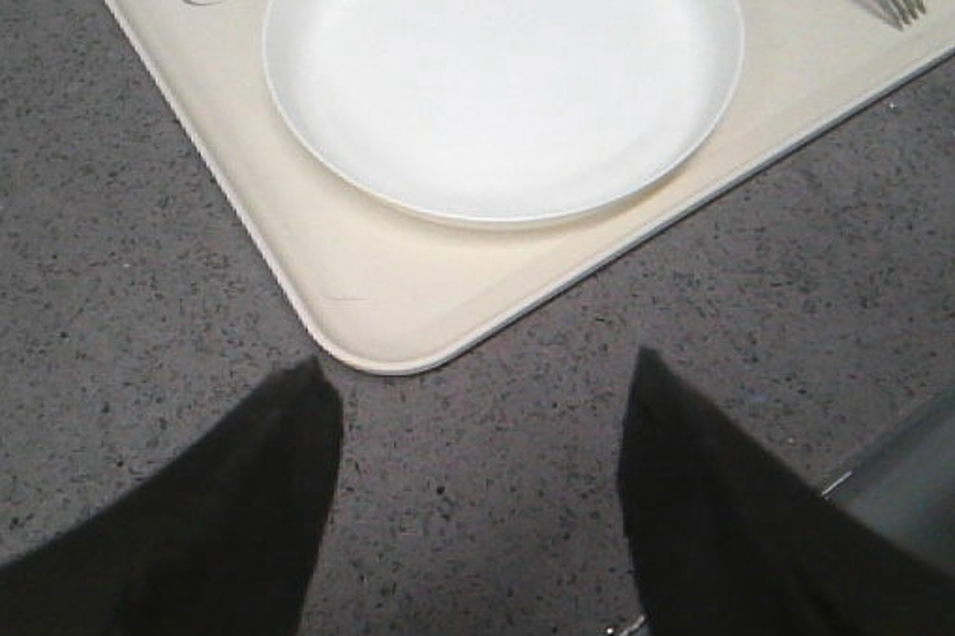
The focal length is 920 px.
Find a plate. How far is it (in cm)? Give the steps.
Pixel: (503, 45)
Endpoints: (263, 45), (742, 45)
Span in pixels = 742 - 263 = 479 px
Actual span ≈ 18.2 cm
Distance from the camera = focal length * actual span / span in pixels = 920 * 18.2 / 479 = 35.0 cm
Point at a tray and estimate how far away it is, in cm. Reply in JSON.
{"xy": [394, 289], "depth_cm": 31.4}
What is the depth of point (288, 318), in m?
0.310
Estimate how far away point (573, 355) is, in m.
0.298
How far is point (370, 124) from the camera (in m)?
0.350
